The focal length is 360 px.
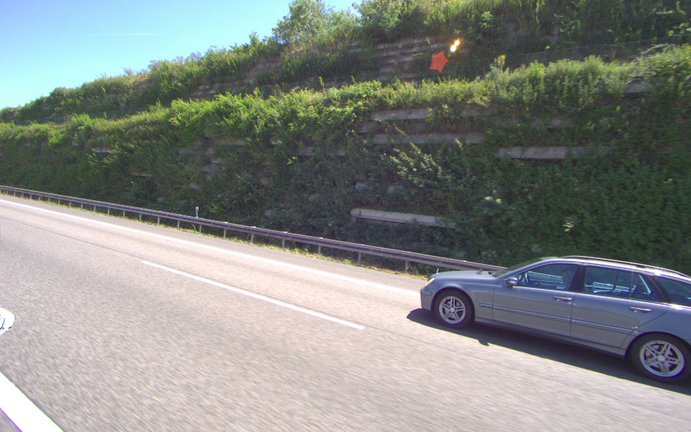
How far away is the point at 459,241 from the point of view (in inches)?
589

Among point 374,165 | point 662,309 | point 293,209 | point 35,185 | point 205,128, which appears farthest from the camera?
point 35,185

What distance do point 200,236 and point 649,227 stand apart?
59.9 ft

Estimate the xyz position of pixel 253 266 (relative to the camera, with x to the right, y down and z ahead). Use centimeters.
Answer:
(-268, 111, 1011)

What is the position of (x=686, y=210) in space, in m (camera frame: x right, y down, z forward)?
(10.66, -0.47, 11.16)

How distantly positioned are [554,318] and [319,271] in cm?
664

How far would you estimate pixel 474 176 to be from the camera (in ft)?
49.7

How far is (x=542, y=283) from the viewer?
562 cm

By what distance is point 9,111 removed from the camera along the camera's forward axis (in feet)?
207

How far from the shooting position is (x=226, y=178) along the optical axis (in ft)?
73.9

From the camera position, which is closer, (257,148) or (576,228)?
(576,228)

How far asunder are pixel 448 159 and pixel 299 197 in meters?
8.15

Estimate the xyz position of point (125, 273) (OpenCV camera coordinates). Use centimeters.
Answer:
(-437, 90, 701)

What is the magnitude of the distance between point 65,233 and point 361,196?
453 inches

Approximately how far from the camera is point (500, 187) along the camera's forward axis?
559 inches

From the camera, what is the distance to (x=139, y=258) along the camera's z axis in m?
8.85

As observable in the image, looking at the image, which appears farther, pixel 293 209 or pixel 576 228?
pixel 293 209

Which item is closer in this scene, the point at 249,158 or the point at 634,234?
the point at 634,234

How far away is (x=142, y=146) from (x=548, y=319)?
31.1 meters

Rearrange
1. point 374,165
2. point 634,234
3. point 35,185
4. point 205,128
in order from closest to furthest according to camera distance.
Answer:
1. point 634,234
2. point 374,165
3. point 205,128
4. point 35,185

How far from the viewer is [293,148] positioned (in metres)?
20.5

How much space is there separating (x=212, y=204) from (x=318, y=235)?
8.75 meters

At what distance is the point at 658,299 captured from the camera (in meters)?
5.69
